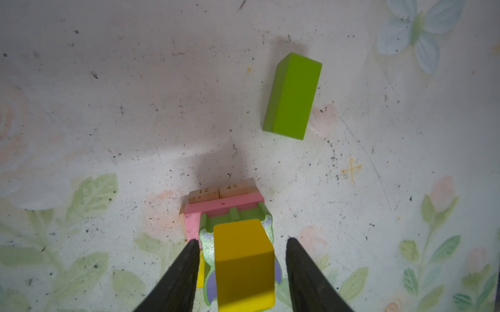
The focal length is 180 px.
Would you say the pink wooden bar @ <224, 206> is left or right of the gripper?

Left

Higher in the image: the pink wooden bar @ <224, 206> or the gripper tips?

The pink wooden bar @ <224, 206>

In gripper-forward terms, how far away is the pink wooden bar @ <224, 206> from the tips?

Roughly 0.038 m

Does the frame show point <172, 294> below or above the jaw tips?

Below

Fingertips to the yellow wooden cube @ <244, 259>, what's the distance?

Roughly 0.011 m

